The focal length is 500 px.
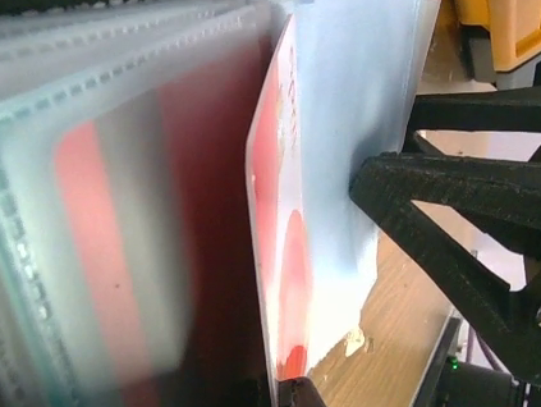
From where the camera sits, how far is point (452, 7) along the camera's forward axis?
0.277 metres

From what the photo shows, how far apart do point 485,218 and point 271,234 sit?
0.389 ft

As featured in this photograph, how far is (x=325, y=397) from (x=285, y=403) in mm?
104

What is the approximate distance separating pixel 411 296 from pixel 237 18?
260mm

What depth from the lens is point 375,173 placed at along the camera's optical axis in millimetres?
132

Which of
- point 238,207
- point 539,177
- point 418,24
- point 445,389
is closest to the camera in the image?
point 238,207

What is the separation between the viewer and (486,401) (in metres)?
0.422

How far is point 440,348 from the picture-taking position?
46.9 centimetres

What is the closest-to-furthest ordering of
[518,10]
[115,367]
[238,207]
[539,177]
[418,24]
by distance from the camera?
[115,367]
[238,207]
[539,177]
[418,24]
[518,10]

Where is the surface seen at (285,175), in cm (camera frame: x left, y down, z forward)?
(-0.3, -0.5, 9.1)

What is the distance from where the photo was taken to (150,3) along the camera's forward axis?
0.066 m

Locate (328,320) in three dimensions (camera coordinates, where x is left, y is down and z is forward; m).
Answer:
(-0.017, 0.034, 0.144)

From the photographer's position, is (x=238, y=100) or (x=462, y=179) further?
(x=462, y=179)

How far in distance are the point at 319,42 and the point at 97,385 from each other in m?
0.077

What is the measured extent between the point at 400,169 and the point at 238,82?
0.068m

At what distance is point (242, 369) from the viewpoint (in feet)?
0.279

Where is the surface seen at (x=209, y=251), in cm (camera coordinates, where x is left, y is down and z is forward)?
(0.9, 0.7, 7.1)

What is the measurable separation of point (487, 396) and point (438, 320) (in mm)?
76

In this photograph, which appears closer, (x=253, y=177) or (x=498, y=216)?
(x=253, y=177)

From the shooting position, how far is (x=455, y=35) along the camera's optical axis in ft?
0.991

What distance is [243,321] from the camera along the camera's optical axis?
0.276 feet

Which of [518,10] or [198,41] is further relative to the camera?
[518,10]

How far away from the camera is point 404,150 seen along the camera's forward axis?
17.2 centimetres
